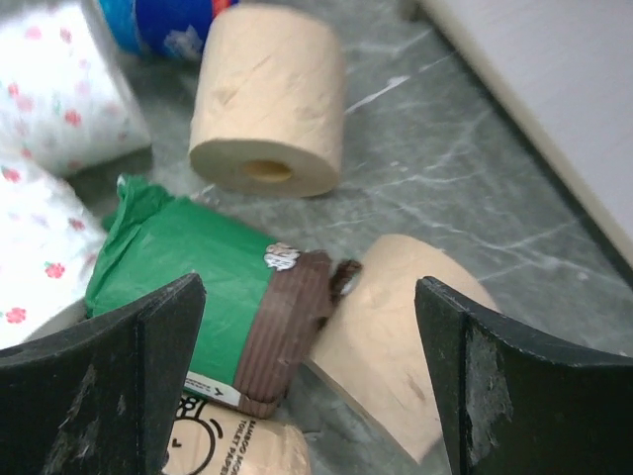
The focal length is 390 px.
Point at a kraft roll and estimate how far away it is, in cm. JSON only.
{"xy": [267, 123], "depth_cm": 25.4}
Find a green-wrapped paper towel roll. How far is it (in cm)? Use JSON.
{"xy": [269, 299], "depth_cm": 22.2}
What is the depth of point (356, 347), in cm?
23.0
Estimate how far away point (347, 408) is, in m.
0.31
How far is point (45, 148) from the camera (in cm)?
26.8
